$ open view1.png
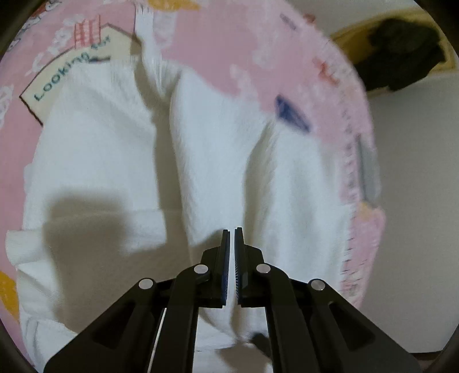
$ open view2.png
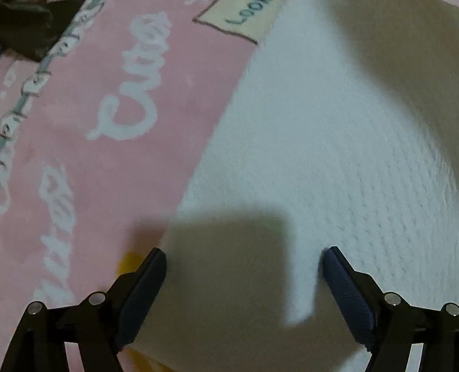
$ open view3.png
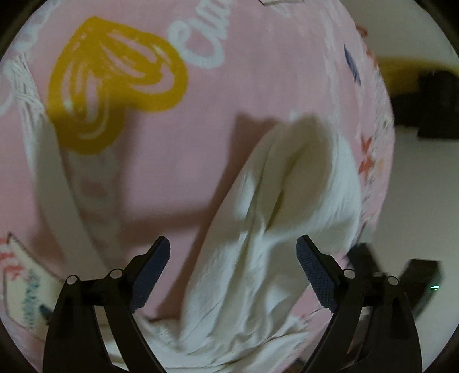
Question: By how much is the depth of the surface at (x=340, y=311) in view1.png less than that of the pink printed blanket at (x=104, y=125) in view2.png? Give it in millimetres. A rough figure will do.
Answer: 120

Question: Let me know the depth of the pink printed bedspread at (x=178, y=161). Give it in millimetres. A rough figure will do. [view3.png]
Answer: 119

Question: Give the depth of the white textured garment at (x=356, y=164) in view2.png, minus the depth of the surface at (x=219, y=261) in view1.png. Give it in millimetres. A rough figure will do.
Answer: 41

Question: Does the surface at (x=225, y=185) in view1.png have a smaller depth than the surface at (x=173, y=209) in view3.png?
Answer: no

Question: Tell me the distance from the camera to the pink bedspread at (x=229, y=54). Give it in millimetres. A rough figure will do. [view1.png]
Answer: 237

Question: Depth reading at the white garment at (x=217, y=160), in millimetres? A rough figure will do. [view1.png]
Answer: 174

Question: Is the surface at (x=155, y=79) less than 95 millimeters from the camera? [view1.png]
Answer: no

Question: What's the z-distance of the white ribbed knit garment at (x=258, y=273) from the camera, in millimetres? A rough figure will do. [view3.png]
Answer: 175

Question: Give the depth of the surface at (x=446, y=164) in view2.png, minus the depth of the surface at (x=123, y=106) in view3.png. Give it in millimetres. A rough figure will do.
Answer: 25

